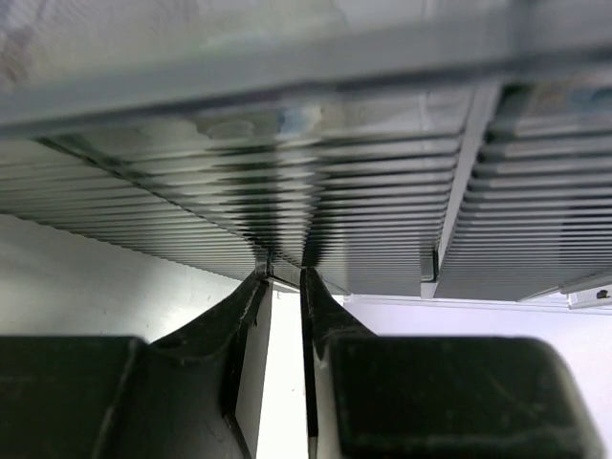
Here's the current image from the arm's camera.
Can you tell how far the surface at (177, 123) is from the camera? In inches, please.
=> About 2.4 inches from the camera.
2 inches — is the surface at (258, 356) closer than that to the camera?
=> no
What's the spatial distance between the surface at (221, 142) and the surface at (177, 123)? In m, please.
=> About 0.009 meters apart.
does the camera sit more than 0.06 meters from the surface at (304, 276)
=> yes
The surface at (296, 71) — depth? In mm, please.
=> It's about 52 millimeters away.
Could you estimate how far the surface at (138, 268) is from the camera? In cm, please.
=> I'd estimate 14.6 centimeters.
